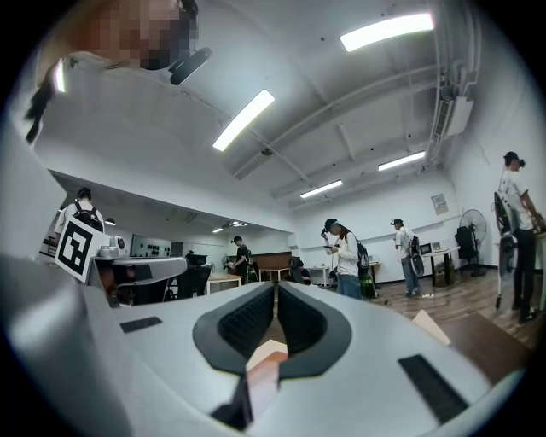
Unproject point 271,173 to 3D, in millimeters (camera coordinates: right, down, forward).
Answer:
(-148, -1336, 3635)

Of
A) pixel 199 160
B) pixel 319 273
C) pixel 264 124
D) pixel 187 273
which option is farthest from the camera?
pixel 319 273

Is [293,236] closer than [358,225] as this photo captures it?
No

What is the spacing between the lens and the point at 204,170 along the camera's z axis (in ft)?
9.20

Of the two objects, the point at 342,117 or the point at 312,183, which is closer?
the point at 342,117

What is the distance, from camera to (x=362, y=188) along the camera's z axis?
12.235ft

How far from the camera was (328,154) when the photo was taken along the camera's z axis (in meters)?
2.87

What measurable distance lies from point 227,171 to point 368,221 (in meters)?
4.48

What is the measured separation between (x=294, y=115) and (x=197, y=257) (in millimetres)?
2910

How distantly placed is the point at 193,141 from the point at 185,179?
0.93 metres

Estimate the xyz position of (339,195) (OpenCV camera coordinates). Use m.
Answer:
(2.225, -0.838, 4.296)

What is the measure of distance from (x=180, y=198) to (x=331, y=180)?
12.942 ft

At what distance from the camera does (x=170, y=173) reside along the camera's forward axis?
217.9 centimetres

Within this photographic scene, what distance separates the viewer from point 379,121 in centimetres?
182.5

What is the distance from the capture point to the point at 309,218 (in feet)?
16.28

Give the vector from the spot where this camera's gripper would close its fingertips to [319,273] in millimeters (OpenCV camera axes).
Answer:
(1484, 1825, 4036)

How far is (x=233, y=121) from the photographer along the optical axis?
1.42 metres

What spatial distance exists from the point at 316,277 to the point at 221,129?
5.05 metres

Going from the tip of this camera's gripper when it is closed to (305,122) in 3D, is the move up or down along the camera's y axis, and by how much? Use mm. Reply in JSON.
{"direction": "up", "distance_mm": 1914}

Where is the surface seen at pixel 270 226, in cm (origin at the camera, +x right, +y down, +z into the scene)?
(-21.8, 23.6, 413.1)

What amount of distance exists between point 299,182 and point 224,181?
224.9 cm

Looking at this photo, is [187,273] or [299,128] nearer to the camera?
[187,273]

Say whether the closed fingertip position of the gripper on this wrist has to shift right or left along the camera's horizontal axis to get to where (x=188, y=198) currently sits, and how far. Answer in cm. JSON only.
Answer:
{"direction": "left", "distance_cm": 187.3}

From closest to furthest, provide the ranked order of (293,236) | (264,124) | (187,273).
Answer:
(187,273) → (264,124) → (293,236)

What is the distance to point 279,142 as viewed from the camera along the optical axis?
2589mm

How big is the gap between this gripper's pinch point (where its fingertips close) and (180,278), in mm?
1861

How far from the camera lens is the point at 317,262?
14.524 feet
